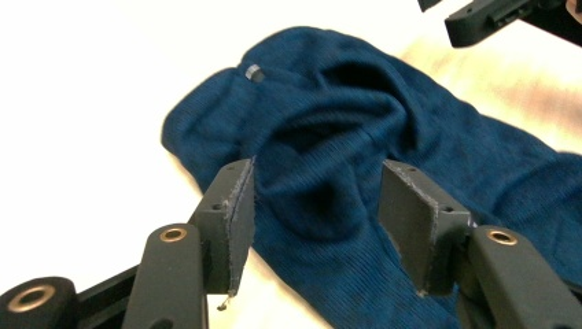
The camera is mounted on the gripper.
(1) Q: distance between the surface at (118, 21) and the surface at (181, 137)?
A. 4 centimetres
B. 7 centimetres
C. 15 centimetres
D. 10 centimetres
Solution: C.
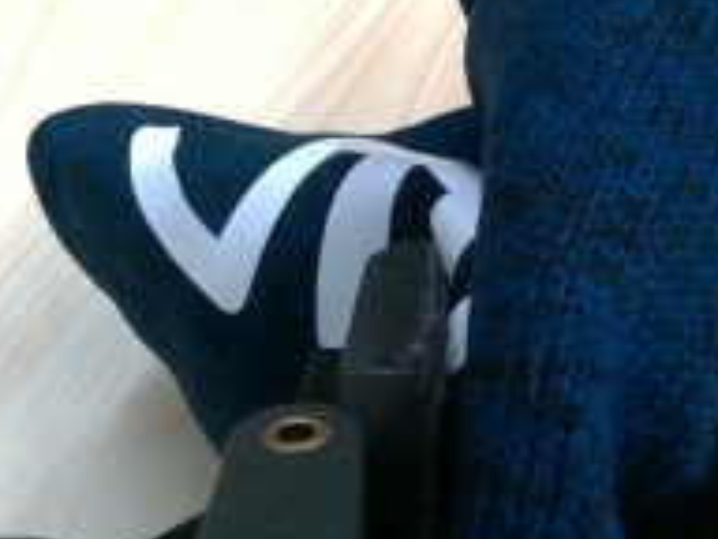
(2) Q: distance between the surface at (405, 20) and the surface at (162, 192)?
A. 10 centimetres
B. 20 centimetres
Solution: B.
